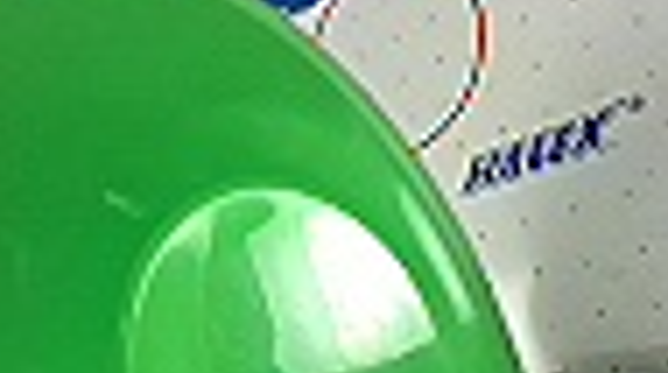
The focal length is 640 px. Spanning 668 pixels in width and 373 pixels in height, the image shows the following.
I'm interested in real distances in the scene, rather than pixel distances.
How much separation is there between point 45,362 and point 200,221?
0.068 meters

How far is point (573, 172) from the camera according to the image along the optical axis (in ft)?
0.926

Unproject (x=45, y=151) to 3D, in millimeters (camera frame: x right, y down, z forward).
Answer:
(-77, -9, 182)

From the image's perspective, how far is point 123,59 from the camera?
15.5 cm

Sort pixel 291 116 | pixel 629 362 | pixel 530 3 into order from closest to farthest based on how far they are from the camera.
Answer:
pixel 291 116 < pixel 629 362 < pixel 530 3

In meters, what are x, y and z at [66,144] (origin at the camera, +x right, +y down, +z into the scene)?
(-0.071, -0.011, 0.181)

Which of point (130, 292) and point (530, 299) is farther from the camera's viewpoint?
point (530, 299)

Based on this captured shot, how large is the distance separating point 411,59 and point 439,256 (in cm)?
26.5

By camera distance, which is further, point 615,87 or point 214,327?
point 615,87

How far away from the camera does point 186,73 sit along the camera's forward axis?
0.494ft

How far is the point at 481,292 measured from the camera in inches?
3.68

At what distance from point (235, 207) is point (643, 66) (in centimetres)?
18.9

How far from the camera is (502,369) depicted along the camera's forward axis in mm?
93

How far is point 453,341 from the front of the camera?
11.9 cm

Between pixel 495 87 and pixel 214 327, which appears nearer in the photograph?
pixel 214 327

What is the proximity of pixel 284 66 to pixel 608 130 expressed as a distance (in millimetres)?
198

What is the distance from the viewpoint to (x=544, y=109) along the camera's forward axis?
11.57 inches

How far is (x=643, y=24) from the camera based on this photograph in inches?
10.47

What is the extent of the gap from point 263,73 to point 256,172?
45mm

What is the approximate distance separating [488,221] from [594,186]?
0.056 meters

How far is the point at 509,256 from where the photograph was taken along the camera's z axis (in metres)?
0.301

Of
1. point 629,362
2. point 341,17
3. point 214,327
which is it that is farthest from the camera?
point 341,17

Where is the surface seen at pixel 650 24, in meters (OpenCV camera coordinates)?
(0.136, -0.070, 0.264)
